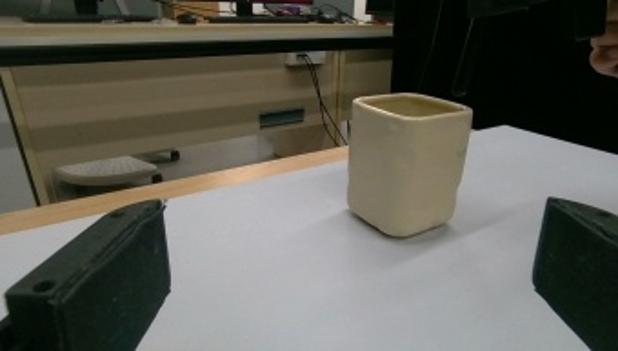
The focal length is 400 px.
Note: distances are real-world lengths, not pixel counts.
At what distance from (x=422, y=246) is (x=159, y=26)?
1.218 metres

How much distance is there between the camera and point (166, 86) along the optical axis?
53.13 inches

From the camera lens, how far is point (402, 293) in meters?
0.272

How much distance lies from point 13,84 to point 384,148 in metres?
1.233

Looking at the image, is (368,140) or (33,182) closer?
(368,140)

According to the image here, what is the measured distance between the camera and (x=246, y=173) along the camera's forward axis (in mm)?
520

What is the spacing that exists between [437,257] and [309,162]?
0.283 metres

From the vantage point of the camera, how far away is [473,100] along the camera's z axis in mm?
1320

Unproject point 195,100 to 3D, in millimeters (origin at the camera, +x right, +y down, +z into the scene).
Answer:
(-405, -265, 1418)

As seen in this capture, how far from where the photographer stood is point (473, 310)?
10.13 inches

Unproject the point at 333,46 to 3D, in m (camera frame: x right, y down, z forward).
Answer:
(0.082, -0.431, 1.336)

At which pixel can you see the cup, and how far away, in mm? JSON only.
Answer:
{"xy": [408, 162], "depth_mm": 303}

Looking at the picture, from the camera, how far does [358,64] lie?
1716mm

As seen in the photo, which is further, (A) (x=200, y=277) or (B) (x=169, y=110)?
(B) (x=169, y=110)

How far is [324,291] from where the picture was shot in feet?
0.895

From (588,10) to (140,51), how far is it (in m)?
0.957

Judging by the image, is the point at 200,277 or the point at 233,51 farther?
the point at 233,51

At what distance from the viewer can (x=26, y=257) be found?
30.2 cm
